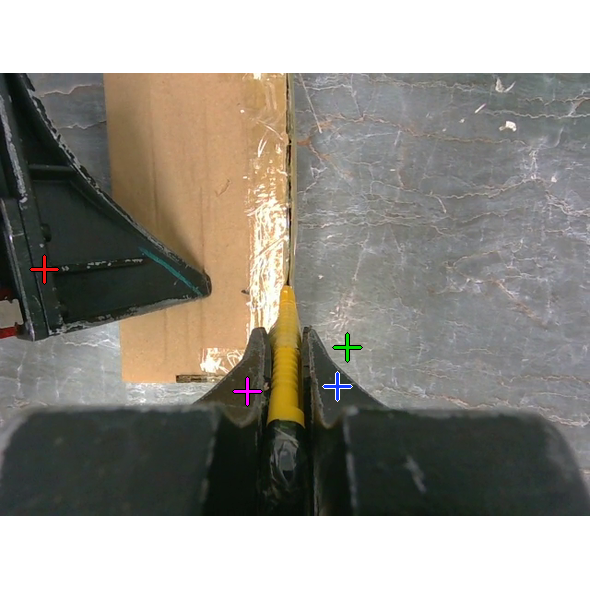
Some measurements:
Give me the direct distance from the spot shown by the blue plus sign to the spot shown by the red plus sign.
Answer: 11.1 cm
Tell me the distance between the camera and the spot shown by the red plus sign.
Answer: 12.7 cm
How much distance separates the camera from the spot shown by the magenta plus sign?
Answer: 8.7 cm
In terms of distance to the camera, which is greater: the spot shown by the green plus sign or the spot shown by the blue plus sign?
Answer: The spot shown by the green plus sign
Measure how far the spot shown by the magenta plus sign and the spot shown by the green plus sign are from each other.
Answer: 17.0 cm
